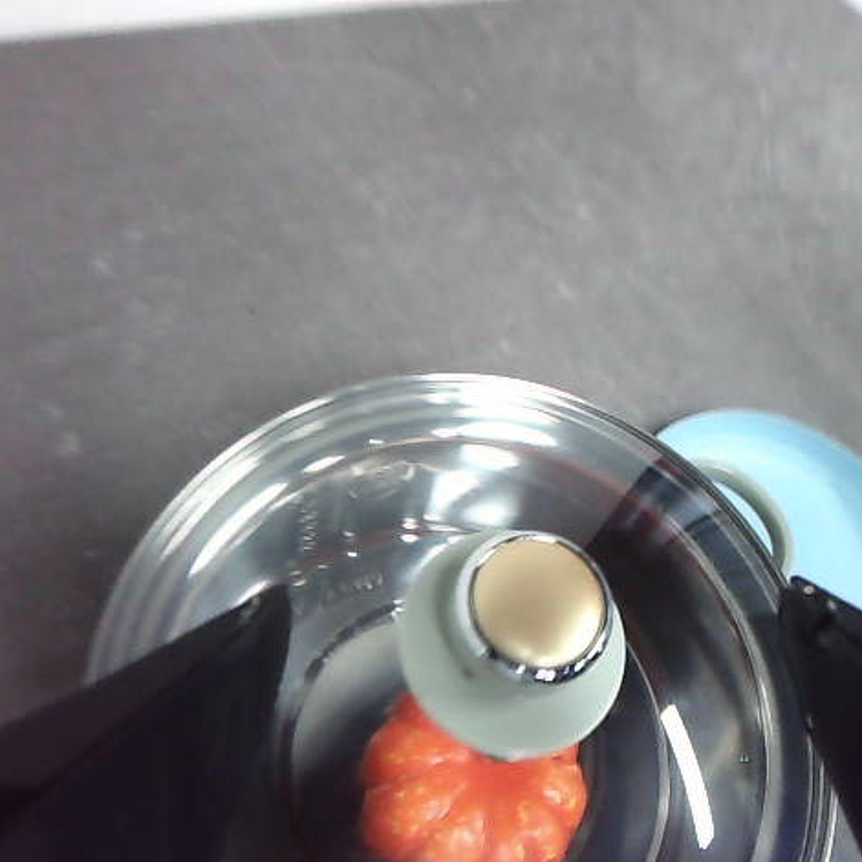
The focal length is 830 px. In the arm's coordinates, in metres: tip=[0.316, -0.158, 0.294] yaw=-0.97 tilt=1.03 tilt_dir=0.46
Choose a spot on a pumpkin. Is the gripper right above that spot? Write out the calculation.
Pumpkin: pixel (471, 806)
Going straight down, the gripper lands at: (422, 834)
Error right in the image ≈ 0.014 m
Error up in the image ≈ 0.008 m
Image right, in the arm's axes = (cos(yaw), sin(yaw)) = (cos(-0.97), sin(-0.97)) = (0.565, -0.825)
Image up, in the arm's axes = (-sin(yaw), cos(yaw)) = (0.825, 0.565)
Move = error right * image right + error up * image up = 0.014 * (0.565, -0.825) + 0.008 * (0.825, 0.565) = (0.015, -0.007) m
Target = tip + move = (0.316, -0.158) + (0.015, -0.007) = (0.331, -0.165) m
Length of the move = sqrt(0.015^2 + (-0.007)^2) = 0.017 m
Lined up (within 0.02 m)? 0.017 < 0.02, so yes
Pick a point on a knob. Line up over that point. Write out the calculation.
Knob: pixel (515, 641)
Going straight down, the gripper lands at: (422, 834)
Error right in the image ≈ 0.013 m
Error up in the image ≈ 0.033 m
Image right, in the arm's axes = (cos(yaw), sin(yaw)) = (cos(-0.97), sin(-0.97)) = (0.565, -0.825)
Image up, in the arm's axes = (-sin(yaw), cos(yaw)) = (0.825, 0.565)
Move = error right * image right + error up * image up = 0.013 * (0.565, -0.825) + 0.033 * (0.825, 0.565) = (0.035, 0.008) m
Target = tip + move = (0.316, -0.158) + (0.035, 0.008) = (0.351, -0.150) m
Length of the move = sqrt(0.035^2 + 0.008^2) = 0.036 m
Already lined up (within 0.02 m)? 0.036 >= 0.02, so no
